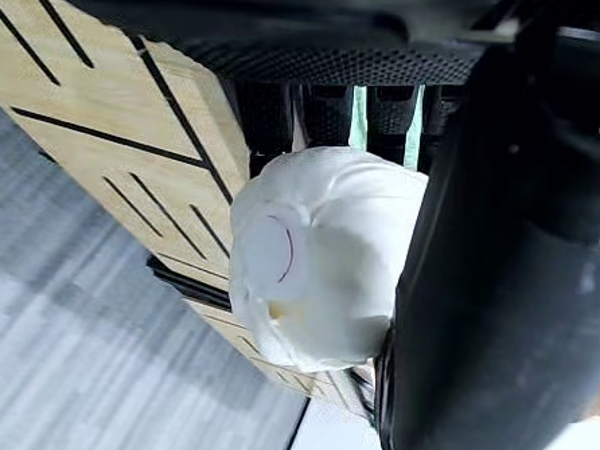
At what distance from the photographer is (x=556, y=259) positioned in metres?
0.043

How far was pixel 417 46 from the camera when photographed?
0.059m

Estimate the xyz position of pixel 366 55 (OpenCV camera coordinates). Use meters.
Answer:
(0.013, -0.033, 0.077)

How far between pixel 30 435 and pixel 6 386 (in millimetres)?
164

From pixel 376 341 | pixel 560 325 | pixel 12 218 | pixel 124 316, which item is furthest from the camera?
pixel 124 316

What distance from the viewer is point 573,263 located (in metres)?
0.043

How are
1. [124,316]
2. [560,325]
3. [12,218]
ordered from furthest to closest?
1. [124,316]
2. [12,218]
3. [560,325]

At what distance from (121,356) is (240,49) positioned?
4.413 ft

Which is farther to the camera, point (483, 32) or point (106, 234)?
point (106, 234)

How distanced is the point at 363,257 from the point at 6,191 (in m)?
0.988

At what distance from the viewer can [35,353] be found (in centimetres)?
102.8

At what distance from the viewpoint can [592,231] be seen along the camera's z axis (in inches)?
1.58

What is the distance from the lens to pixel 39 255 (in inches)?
38.58

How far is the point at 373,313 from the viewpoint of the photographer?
3.63 inches

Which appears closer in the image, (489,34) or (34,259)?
(489,34)

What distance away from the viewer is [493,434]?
0.060 metres

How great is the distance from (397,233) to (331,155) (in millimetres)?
33

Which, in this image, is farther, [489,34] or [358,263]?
[358,263]

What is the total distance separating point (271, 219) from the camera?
0.360 ft

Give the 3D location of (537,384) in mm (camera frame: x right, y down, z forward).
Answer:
(32, 22, 53)

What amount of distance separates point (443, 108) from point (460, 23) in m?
0.078

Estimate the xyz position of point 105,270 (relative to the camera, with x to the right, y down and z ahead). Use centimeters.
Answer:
(-48.0, 11.2, 113.4)
